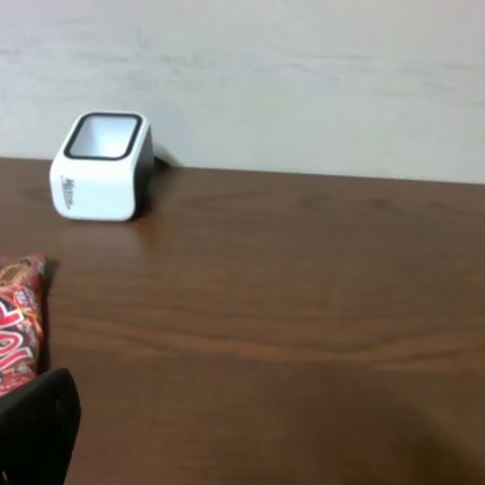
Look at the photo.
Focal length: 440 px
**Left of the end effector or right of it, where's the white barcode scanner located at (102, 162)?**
left

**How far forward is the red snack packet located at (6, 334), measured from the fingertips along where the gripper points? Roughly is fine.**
about 7 in

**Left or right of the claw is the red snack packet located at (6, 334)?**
left

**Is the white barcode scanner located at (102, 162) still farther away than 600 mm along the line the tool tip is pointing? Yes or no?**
no

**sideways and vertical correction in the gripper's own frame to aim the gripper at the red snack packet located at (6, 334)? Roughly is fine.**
left by 8 in and down by 4 in

